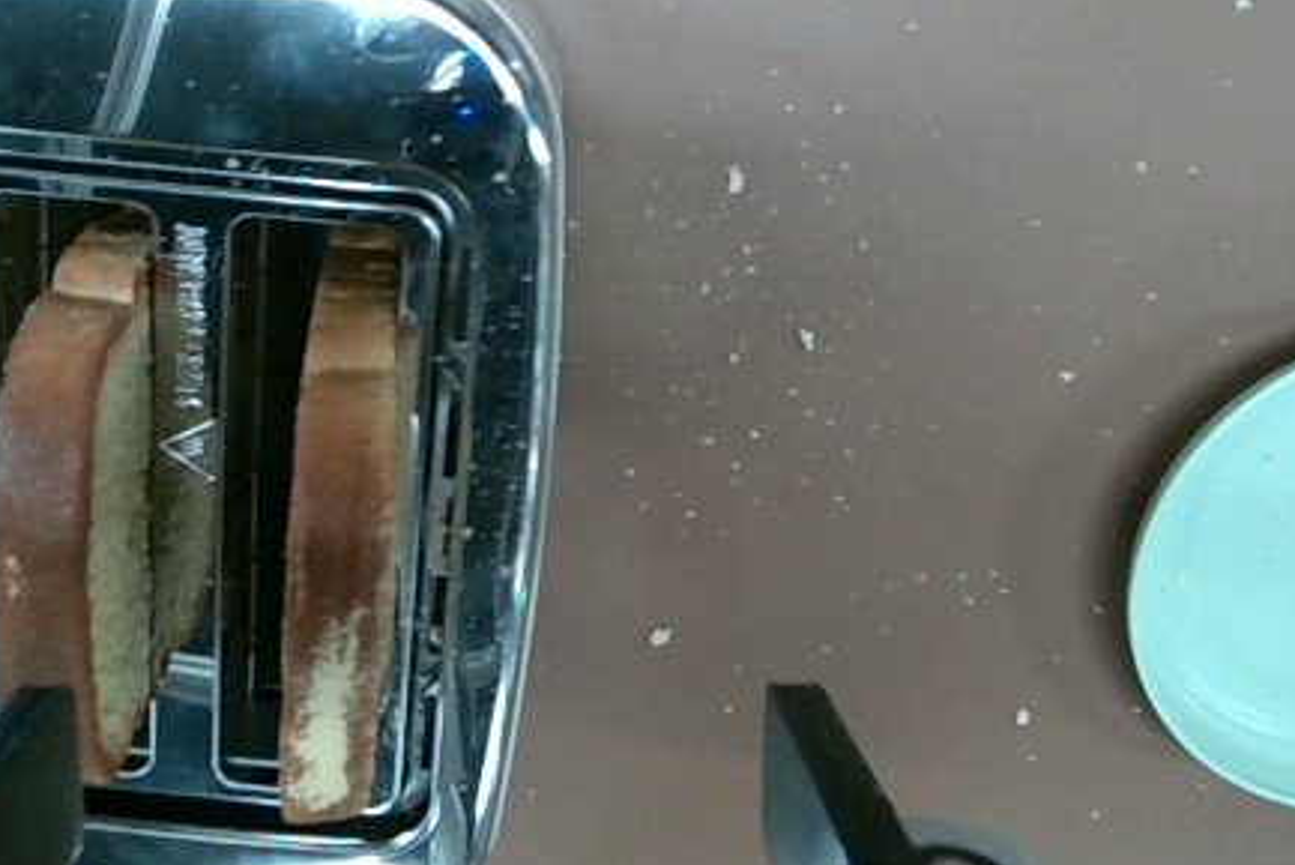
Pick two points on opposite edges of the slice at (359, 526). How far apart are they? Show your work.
Real span ~ 2.0 cm
Edge pixels: (288, 521), (399, 529)
Span in the image = sqrt((399 - 288)**2 + (529 - 521)**2) = 111 px
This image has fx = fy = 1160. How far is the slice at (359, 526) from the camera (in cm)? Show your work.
Depth = focal length * real span / span in the image = 1160 * 2.0 / 111 = 20.9 cm
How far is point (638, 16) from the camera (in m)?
0.402
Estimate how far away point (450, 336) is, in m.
0.241
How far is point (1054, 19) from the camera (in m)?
0.397
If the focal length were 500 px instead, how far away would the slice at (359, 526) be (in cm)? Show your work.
Depth = focal length * real span / span in the image = 500 * 2.0 / 111 = 9.0 cm
